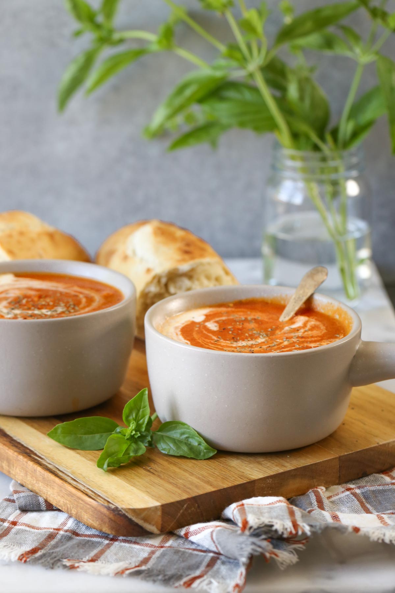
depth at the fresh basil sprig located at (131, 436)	618 mm
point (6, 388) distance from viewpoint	654 mm
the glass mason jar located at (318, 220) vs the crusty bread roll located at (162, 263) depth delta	127 mm
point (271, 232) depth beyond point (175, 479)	339 mm
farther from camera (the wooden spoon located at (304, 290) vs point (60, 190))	point (60, 190)
